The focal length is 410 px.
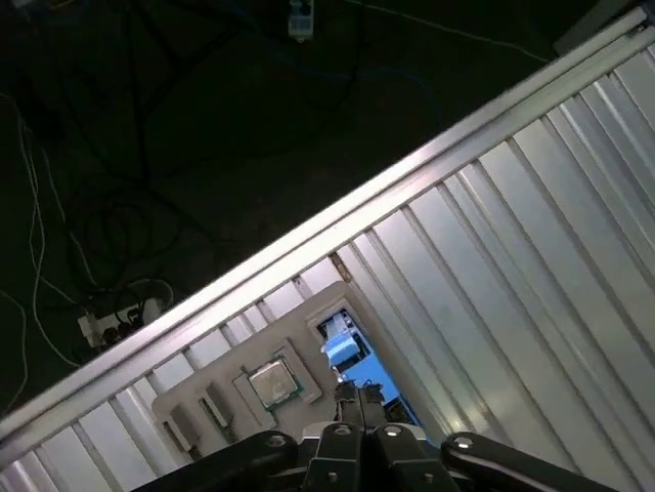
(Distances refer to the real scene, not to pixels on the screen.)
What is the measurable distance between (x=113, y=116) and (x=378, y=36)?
2.685 feet

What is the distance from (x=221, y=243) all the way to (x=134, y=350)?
2.736 ft

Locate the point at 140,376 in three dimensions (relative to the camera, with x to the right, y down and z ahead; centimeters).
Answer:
(-16.8, 11.3, 36.3)

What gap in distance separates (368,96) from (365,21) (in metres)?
0.230

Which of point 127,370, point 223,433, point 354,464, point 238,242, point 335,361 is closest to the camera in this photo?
point 354,464

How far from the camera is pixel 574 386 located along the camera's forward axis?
0.373 meters

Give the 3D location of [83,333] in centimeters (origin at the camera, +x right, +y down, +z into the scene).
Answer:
(-71.3, 24.1, 117.3)

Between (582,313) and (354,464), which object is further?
(582,313)

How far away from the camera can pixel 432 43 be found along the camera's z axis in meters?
1.215

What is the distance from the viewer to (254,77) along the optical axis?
3.889 feet

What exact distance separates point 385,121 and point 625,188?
0.894 meters

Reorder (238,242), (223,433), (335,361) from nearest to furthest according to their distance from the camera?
(335,361)
(223,433)
(238,242)

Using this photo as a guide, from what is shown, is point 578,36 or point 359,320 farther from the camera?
point 578,36

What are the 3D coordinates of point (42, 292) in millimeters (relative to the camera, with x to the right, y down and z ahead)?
(-838, 122, 1178)

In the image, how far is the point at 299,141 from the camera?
118.9 cm

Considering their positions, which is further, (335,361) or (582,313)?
(582,313)

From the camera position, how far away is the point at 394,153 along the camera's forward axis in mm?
1205

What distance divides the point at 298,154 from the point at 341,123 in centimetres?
15.7

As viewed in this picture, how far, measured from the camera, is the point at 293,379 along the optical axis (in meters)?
0.347

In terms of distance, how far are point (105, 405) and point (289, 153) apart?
3.064 ft

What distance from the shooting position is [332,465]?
0.092 m

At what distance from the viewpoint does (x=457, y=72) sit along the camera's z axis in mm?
1218

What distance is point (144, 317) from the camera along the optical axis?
1.156m
